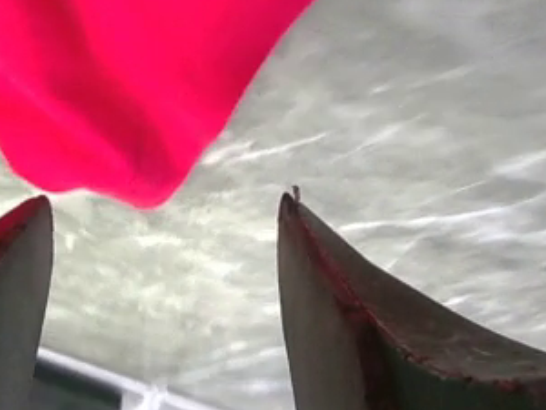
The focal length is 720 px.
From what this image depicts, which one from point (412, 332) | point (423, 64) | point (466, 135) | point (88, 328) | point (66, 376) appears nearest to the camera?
point (412, 332)

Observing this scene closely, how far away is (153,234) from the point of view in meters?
0.260

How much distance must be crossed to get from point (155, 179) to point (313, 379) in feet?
0.438

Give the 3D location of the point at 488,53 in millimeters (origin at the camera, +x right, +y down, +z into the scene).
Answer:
(55, -39, 189)

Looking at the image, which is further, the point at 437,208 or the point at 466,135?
the point at 437,208

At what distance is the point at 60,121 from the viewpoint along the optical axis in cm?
20.5

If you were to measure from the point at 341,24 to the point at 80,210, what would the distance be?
0.388 ft

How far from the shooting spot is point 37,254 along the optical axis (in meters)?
0.131

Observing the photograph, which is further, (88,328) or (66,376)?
(66,376)

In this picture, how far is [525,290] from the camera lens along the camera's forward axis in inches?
11.21

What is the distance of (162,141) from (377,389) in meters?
0.154

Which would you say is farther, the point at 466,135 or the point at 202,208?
the point at 202,208

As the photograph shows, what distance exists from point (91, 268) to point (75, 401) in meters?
0.123

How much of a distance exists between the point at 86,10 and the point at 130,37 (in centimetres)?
1.4

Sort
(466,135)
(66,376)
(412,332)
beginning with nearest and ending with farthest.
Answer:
1. (412,332)
2. (466,135)
3. (66,376)

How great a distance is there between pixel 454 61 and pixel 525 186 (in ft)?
0.203

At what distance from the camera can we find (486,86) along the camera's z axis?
0.199 meters

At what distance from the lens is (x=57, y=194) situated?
0.240 meters

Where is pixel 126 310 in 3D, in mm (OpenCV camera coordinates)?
(-63, 45, 306)

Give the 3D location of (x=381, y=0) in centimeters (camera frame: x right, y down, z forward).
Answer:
(2.6, -5.0, 17.6)

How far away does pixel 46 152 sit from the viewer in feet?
0.719

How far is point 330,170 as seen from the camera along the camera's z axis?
0.750 feet

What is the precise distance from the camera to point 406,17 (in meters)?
0.179
